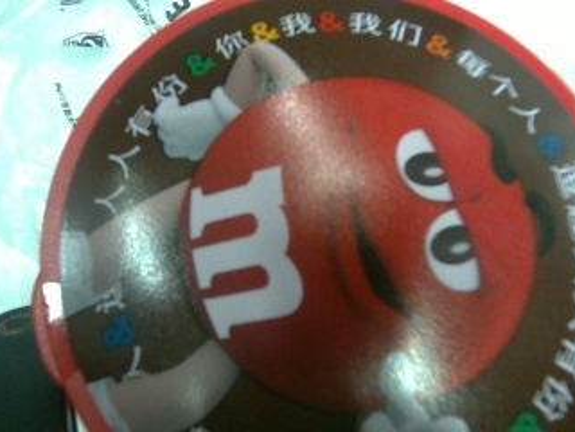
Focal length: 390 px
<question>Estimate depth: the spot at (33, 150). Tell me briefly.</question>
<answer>Maybe 16.0 cm.</answer>
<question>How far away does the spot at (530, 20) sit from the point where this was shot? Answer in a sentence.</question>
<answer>The depth is 22.2 cm.</answer>
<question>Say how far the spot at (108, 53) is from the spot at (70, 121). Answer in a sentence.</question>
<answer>The distance is about 3.8 cm.</answer>
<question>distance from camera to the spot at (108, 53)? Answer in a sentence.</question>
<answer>Its depth is about 17.6 cm.</answer>
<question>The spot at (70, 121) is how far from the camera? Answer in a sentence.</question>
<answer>It's about 16.6 cm away.</answer>
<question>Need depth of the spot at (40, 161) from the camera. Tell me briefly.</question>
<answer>Estimated at 16.0 cm.</answer>
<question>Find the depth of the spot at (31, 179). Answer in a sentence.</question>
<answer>Its depth is about 15.8 cm.</answer>
